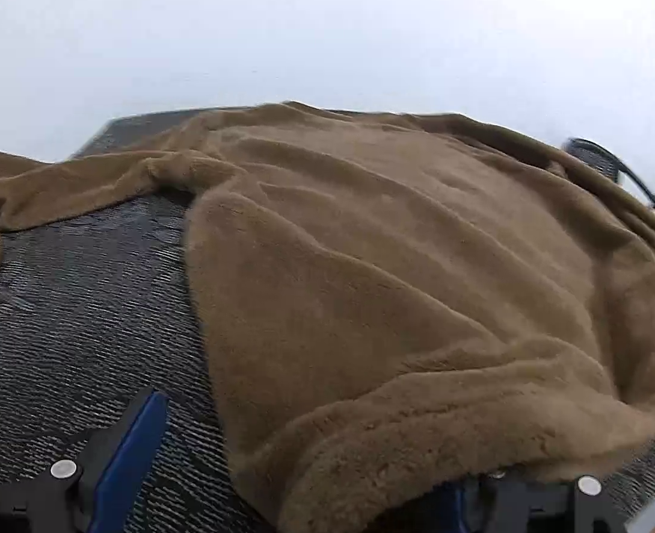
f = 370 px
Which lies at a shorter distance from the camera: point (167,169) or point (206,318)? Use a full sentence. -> Looking at point (167,169) and point (206,318), the camera sits closer to point (206,318).
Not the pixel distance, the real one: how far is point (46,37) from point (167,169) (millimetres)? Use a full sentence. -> The segment joining point (46,37) and point (167,169) has a length of 569 mm.
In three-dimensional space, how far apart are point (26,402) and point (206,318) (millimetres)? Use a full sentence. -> The 3D distance between point (26,402) and point (206,318) comes to 98 mm.
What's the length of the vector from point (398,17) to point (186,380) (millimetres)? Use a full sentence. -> Point (398,17) and point (186,380) are 764 mm apart.
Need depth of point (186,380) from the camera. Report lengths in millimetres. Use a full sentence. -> Point (186,380) is at a depth of 145 mm.
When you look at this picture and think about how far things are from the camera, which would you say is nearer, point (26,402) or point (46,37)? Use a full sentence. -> Of point (26,402) and point (46,37), the camera is closer to point (26,402).
